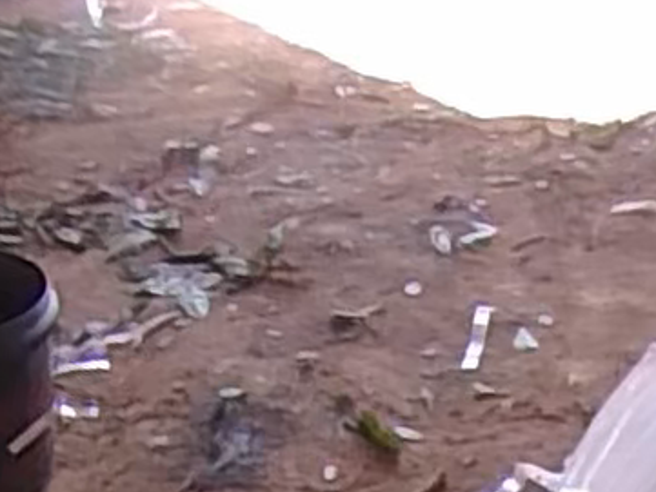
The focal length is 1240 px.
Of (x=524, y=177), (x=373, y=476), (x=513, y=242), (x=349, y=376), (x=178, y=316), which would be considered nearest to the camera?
(x=373, y=476)

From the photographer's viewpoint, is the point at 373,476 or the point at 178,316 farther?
the point at 178,316

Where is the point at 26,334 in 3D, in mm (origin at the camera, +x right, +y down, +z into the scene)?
(-330, 97, 1366)

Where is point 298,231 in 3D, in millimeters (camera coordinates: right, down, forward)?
(-48, -24, 2070)

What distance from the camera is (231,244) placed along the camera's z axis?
203.4cm

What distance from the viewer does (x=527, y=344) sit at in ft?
5.728

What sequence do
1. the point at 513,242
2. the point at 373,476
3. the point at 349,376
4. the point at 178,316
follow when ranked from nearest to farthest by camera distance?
the point at 373,476, the point at 349,376, the point at 178,316, the point at 513,242

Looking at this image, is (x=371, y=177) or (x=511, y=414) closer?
(x=511, y=414)

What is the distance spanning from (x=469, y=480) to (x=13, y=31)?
177.7 cm

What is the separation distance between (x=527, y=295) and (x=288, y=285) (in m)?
0.363

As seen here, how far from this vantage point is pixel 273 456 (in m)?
1.498

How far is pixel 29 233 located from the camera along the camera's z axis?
206.7cm

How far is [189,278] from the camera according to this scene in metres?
1.954

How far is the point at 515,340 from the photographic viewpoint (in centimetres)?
175.6

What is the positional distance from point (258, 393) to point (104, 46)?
1399 millimetres

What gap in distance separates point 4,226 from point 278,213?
46.2 cm

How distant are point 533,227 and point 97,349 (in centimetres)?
75.9

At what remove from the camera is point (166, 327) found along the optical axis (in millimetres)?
1809

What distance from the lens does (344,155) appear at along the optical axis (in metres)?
2.330

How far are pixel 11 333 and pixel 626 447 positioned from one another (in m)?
0.648

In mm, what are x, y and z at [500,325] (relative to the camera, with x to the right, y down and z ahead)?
(246, 114, 1778)

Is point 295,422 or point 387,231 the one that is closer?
point 295,422

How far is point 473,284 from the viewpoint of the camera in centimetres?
192.4
